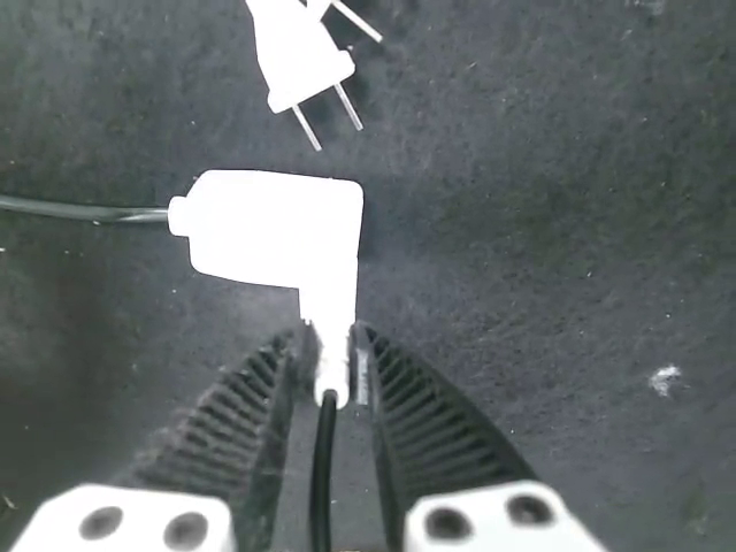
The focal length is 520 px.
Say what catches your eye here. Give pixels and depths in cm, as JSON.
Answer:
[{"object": "black desk", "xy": [552, 229], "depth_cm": 15.9}, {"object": "white outlet block", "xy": [271, 224], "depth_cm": 14.2}, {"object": "spare plug", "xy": [297, 51], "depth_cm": 12.8}, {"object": "white plug", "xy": [332, 334], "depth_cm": 14.2}]

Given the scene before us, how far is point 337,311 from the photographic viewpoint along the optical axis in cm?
14.4

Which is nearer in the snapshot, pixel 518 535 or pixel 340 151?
pixel 518 535

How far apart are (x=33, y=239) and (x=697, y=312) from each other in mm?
218

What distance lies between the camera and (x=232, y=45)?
0.14 m

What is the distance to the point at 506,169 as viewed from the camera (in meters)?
0.15

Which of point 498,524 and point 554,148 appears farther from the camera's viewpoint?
point 554,148

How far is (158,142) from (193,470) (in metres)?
0.10

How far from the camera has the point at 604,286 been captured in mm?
168

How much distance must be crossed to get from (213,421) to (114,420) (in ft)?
0.47

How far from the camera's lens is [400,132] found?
147mm

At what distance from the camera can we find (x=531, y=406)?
0.20m

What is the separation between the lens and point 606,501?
21.9 centimetres

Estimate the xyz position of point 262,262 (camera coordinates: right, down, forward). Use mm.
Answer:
(-28, -2, 147)

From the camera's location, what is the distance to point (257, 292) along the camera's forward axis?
0.18m

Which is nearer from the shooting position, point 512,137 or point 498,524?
point 498,524

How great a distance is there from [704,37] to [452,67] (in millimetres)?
63

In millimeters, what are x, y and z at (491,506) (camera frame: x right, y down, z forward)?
(18, 34, 75)
